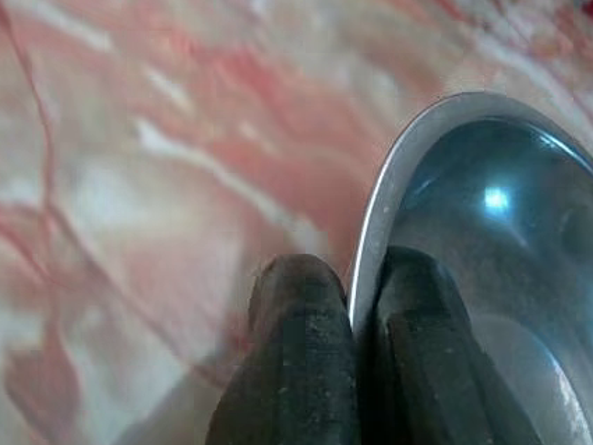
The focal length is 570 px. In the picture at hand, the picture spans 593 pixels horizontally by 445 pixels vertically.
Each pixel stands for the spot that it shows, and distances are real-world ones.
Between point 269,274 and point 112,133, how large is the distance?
99 millimetres

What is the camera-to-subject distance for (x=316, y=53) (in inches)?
10.42

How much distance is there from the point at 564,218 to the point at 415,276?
0.420ft

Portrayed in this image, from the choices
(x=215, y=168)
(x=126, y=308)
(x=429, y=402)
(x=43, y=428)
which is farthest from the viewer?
(x=215, y=168)

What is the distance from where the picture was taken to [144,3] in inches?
8.62

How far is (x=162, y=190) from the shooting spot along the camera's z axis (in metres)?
0.166

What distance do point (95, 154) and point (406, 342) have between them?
0.400ft

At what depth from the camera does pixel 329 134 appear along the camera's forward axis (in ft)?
0.751

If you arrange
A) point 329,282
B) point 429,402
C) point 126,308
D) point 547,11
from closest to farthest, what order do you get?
1. point 429,402
2. point 329,282
3. point 126,308
4. point 547,11

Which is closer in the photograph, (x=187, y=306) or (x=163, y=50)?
(x=187, y=306)

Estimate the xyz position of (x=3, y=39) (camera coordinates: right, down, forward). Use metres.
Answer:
(-0.087, -0.054, 0.171)

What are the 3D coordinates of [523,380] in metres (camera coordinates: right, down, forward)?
(0.072, 0.050, 0.173)

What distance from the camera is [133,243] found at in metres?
0.150

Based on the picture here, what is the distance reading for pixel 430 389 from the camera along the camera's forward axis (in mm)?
61

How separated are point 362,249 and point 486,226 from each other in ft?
0.327

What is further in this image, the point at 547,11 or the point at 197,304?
the point at 547,11

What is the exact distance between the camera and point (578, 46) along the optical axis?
565mm

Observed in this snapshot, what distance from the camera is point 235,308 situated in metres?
0.153

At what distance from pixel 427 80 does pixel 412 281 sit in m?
0.253

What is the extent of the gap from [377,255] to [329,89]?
6.78 inches

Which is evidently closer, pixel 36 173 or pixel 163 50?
pixel 36 173

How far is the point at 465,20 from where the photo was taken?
0.422 m

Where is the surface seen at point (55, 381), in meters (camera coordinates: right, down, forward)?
(-0.051, 0.033, 0.117)
